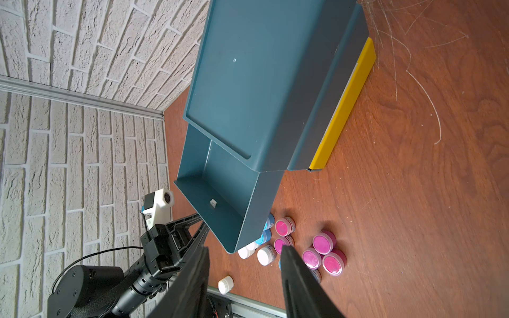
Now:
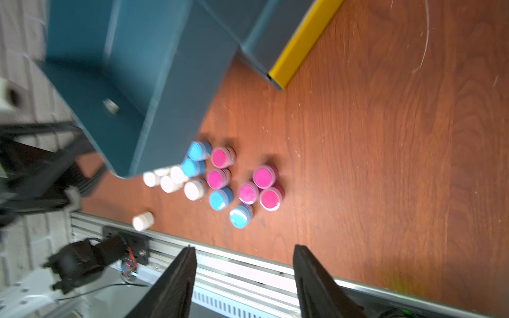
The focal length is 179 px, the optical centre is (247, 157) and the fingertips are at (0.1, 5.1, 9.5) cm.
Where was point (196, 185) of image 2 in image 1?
[266, 251]
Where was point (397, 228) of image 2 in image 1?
[480, 296]
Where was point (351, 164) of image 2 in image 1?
[404, 228]
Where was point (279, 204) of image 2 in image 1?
[341, 269]
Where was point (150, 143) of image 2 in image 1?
[243, 231]
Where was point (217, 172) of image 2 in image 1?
[281, 240]
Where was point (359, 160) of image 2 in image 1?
[410, 223]
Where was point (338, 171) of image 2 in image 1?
[393, 235]
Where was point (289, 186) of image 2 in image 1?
[349, 251]
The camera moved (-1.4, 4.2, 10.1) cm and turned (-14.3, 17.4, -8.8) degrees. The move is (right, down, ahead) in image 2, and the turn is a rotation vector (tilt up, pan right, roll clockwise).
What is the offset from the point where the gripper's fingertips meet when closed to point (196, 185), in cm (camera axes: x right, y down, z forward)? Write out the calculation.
Same point in image 1: (266, 251)
Lens distortion: small, but non-square pixels can throw off triangulation
Depth by eye ≈ 34.2 cm
Right of the camera ≈ -9.7 cm
Down from the camera ≈ 5.1 cm
Offset = (right, down, depth) − fingertips = (-9.7, 5.1, 34.2) − (0.1, 5.1, 9.5) = (-9.8, 0.0, 24.7) cm
If I closed now, would that point be between the fingertips? no
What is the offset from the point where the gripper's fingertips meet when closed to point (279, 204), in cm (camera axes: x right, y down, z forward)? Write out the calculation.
Same point in image 1: (341, 269)
Lens distortion: small, but non-square pixels can throw off triangulation
Depth by eye ≈ 27.3 cm
Right of the camera ≈ 4.9 cm
Down from the camera ≈ 6.8 cm
Offset = (right, down, depth) − fingertips = (4.9, 6.8, 27.3) − (0.1, 5.1, 9.5) = (4.8, 1.7, 17.8) cm
If I closed now, would that point be between the fingertips? no
